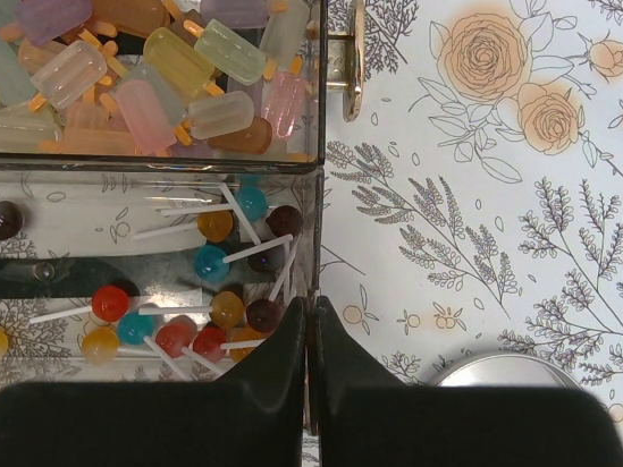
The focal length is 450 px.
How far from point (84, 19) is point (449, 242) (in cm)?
17.2

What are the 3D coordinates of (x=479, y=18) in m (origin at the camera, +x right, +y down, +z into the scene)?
(0.073, -0.093, 0.195)

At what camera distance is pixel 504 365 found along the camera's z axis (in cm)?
19.8

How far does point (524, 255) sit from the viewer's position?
199 mm

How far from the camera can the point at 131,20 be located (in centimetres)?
17.6

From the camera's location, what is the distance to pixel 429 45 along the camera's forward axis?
194 millimetres

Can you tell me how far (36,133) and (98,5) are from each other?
5.5cm

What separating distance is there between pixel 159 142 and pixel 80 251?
0.059m

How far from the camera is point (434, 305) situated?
0.197 m

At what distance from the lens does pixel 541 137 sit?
0.197m

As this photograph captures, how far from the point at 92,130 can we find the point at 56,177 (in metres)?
0.029

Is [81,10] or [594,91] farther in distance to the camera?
[594,91]

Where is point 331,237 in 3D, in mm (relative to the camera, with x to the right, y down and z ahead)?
(9, 2, 194)

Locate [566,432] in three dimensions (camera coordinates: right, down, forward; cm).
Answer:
(1.8, 1.4, 3.1)

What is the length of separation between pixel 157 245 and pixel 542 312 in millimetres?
174

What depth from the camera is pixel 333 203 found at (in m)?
0.193

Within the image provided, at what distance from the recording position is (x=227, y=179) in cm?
18.1

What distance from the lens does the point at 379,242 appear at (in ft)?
0.639

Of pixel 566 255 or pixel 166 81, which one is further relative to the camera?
pixel 566 255

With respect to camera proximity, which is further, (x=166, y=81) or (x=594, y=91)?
(x=594, y=91)
